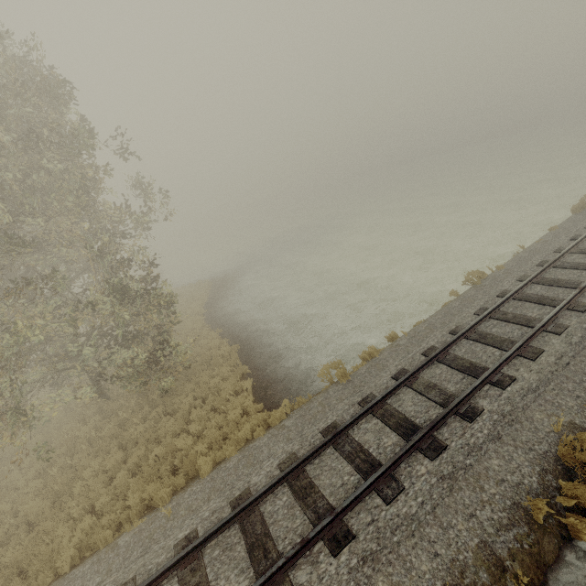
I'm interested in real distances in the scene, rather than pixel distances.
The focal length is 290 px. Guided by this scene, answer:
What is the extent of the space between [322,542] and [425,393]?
14.5 feet

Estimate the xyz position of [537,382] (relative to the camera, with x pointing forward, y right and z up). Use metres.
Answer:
(7.46, 6.21, -2.27)

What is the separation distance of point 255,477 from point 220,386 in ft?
17.9

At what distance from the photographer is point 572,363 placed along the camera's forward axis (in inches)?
304

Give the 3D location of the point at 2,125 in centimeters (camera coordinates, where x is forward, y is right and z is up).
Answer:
(872, -865, 497)

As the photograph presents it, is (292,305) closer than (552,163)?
Yes

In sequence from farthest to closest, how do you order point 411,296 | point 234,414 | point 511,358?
point 411,296 > point 234,414 > point 511,358

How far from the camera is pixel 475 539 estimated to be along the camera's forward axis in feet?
17.1

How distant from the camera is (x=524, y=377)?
7.63 metres

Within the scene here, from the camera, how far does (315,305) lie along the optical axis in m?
17.8

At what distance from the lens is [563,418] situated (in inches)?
258

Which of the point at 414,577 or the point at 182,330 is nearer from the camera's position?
the point at 414,577

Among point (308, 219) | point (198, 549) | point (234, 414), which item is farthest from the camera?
point (308, 219)

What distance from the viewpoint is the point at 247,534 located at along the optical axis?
6.34 m

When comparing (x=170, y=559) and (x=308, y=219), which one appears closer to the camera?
(x=170, y=559)

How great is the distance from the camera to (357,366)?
33.3ft

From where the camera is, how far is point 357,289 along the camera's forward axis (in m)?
18.1

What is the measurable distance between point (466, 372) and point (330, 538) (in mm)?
5542

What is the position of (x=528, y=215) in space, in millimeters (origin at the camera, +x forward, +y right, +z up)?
(20453, 16458, 5401)

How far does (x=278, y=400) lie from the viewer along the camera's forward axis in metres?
11.0
